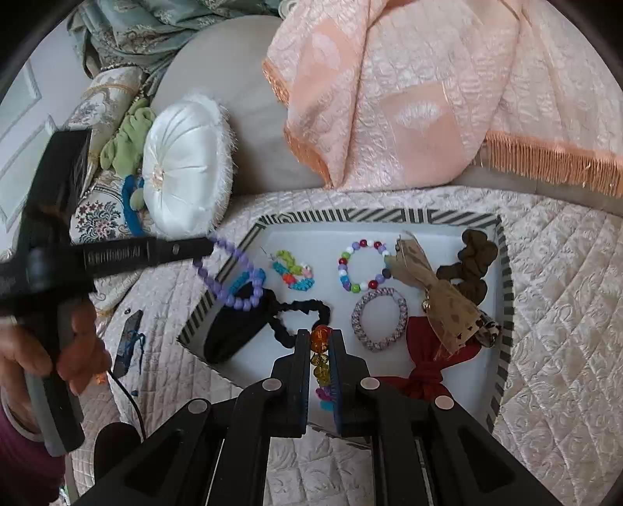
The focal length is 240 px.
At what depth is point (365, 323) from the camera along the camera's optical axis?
21.6cm

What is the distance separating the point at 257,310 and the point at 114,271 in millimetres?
167

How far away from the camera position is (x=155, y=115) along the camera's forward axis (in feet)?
1.85

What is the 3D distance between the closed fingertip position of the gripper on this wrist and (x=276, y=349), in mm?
122

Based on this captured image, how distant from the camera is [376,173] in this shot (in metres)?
0.34

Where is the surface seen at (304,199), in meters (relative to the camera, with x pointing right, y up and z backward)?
(-0.018, 0.148, -0.443)

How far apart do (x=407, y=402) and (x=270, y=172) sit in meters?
0.54

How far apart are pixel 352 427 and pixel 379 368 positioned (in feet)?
0.43

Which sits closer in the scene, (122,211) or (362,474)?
(362,474)

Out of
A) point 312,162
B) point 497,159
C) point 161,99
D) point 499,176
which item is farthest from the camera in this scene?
point 161,99

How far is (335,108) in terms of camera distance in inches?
11.08

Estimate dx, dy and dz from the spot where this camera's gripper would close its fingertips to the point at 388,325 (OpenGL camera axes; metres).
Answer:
(0.066, -0.007, -0.076)

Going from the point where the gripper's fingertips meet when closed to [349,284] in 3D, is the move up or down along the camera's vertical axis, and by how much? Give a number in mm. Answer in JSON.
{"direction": "up", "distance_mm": 28}

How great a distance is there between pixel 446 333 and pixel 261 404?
5.46 inches

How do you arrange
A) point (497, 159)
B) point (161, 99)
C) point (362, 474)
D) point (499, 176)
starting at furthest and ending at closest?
1. point (161, 99)
2. point (499, 176)
3. point (497, 159)
4. point (362, 474)

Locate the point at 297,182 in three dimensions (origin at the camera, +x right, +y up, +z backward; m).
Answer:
(-0.036, 0.205, -0.498)

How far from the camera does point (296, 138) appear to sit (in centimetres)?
34.9

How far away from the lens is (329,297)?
253 millimetres

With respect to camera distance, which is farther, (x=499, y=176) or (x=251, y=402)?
(x=499, y=176)

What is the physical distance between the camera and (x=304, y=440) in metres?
0.17

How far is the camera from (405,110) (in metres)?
0.24

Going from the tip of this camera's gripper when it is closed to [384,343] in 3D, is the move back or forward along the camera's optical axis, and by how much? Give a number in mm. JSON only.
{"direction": "forward", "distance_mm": 63}

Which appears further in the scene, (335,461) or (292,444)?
(292,444)

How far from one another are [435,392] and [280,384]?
116 mm

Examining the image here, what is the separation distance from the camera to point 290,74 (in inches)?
11.91

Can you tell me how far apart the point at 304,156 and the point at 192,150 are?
0.783ft

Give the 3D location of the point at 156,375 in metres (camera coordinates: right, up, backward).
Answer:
(-0.239, -0.150, -0.287)
